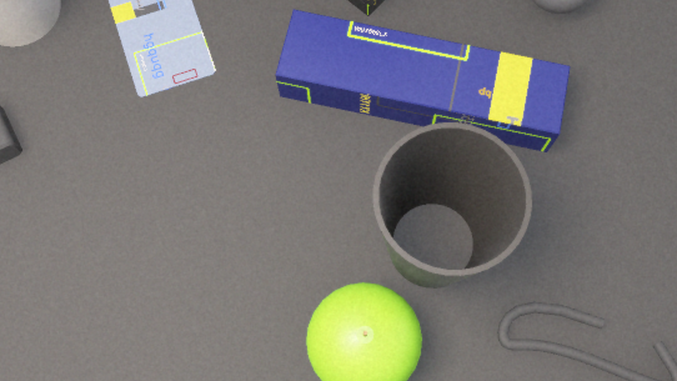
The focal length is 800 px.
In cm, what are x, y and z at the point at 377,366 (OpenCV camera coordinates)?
(2.1, 9.5, 43.4)

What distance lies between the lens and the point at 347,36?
20.23 inches

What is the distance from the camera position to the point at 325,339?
1.446ft

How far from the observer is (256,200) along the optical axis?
521 mm

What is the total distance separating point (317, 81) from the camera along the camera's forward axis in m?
0.505

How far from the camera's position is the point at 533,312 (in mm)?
494

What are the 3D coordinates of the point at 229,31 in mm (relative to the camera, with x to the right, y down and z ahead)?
(-75, -109, 556)

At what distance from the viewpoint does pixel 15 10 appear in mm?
507

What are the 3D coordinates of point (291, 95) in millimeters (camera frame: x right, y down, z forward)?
(-31, -63, 534)

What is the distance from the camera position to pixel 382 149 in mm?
530

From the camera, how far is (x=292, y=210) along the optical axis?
519 millimetres

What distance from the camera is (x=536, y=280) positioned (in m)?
0.503

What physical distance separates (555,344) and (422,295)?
0.282 feet
